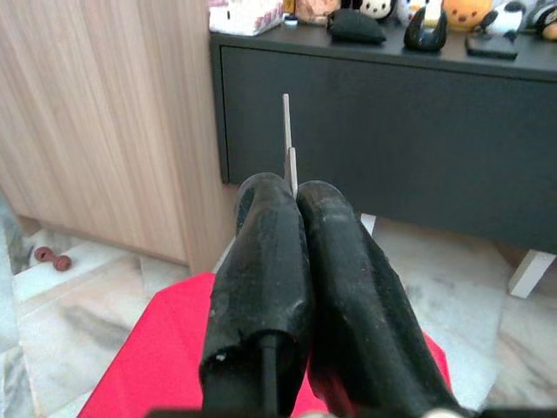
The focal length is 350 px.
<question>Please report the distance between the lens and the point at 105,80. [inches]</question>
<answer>Around 23.5 in.</answer>
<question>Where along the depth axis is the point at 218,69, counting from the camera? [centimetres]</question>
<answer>Estimated at 68.4 cm.</answer>
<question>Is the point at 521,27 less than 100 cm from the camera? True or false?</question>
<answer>true</answer>
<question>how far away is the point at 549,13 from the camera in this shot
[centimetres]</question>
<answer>Roughly 71.2 cm from the viewpoint.</answer>
